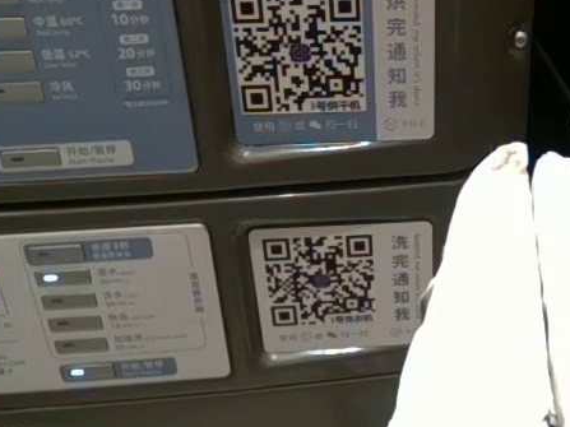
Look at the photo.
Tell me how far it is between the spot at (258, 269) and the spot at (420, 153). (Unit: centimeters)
11.3 cm.
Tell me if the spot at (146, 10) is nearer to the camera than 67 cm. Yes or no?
Yes.
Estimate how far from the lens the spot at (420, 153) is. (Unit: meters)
0.437 m.
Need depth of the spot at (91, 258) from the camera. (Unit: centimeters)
47.1 cm.
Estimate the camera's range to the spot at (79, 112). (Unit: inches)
16.9 in.
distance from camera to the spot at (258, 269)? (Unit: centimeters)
47.9 cm.
